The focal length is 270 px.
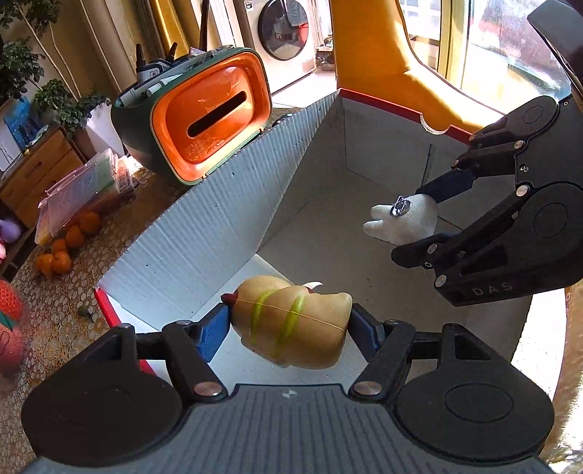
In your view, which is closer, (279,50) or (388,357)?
(388,357)

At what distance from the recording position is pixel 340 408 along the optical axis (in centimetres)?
5.3

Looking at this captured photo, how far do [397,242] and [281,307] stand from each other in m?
0.10

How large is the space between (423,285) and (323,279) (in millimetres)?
92

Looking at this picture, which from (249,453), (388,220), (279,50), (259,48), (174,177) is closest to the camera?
(249,453)

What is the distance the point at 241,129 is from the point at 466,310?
34.7cm

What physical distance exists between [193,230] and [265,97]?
259mm

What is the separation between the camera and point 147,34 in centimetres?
95.6

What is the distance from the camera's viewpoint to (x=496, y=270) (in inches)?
3.42

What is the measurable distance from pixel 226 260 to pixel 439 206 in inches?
8.64

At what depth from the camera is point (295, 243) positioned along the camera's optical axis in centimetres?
27.2

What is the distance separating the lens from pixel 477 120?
1.399ft

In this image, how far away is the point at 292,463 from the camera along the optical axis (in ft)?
0.12

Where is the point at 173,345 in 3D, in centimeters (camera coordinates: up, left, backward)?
(-3.4, 3.8, -8.0)

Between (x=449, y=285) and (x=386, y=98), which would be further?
(x=386, y=98)

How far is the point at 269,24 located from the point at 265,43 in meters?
0.15

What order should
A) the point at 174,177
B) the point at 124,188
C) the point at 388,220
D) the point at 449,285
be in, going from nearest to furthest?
the point at 449,285 → the point at 388,220 → the point at 174,177 → the point at 124,188

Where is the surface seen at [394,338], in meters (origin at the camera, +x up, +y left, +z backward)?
(-0.033, -0.037, -0.085)

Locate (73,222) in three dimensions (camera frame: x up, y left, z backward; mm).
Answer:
(31, 330, -324)

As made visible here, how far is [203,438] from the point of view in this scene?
4.2cm

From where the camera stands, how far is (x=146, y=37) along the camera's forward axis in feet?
3.19

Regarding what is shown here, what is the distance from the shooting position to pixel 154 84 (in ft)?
0.81

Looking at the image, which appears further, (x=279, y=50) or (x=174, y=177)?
(x=279, y=50)
